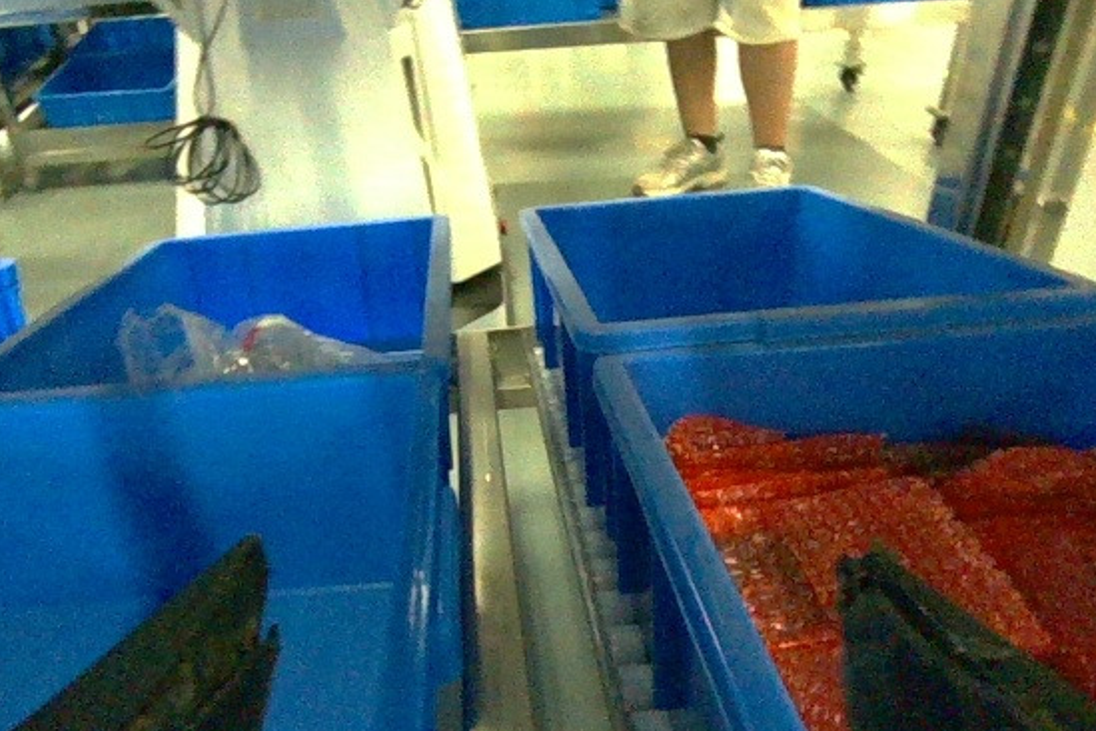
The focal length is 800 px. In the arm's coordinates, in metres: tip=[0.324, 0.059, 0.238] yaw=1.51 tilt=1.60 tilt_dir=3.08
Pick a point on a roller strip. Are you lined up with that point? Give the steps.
Roller strip: at (653, 730)
Spot straight below the gripper: below the picture
Offset right in the picture: about 0.060 m
Offset up in the picture: about 0.223 m
Picture right, in the arm's axes = (cos(yaw), sin(yaw)) = (cos(1.51), sin(1.51)) = (0.061, 0.998)
Picture up, in the arm's axes = (-sin(yaw), cos(yaw)) = (-0.998, 0.061)
Move = offset right * picture right + offset up * picture up = 0.060 * (0.061, 0.998) + 0.223 * (-0.998, 0.061) = (-0.219, 0.073) m
Goal = tip + move = (0.324, 0.059) + (-0.219, 0.073) = (0.105, 0.132) m
Length of the move = sqrt((-0.219)^2 + 0.073^2) = 0.231 m
Lined up (within 0.02 m)? 0.231 >= 0.02, so no
